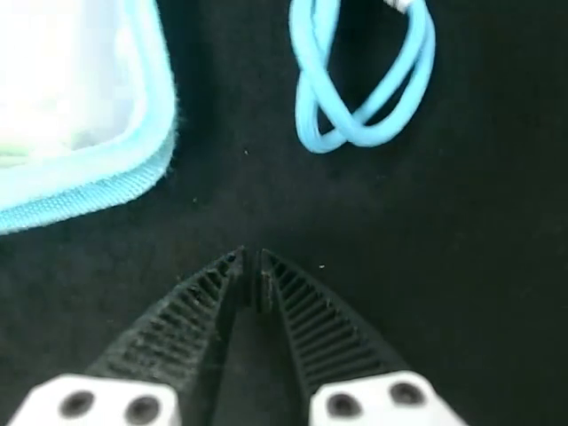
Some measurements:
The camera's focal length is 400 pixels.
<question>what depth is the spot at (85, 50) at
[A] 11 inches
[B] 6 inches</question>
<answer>B</answer>
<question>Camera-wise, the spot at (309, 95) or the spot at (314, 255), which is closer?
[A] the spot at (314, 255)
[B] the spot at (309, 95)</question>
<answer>B</answer>
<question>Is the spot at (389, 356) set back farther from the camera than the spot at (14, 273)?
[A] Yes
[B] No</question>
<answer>B</answer>
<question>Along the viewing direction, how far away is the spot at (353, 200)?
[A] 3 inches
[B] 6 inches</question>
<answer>B</answer>
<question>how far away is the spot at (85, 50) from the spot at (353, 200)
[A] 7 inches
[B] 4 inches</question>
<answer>B</answer>
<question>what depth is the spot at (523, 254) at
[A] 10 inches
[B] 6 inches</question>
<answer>B</answer>
